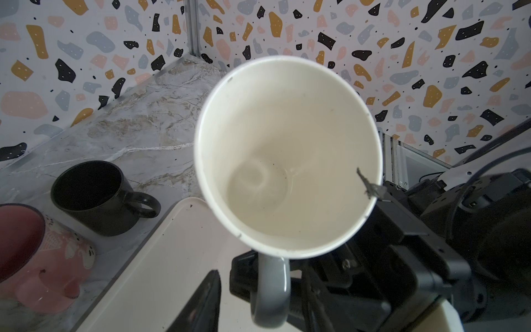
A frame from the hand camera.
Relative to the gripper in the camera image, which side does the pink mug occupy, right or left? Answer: Left.
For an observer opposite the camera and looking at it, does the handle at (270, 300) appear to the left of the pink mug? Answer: Yes.
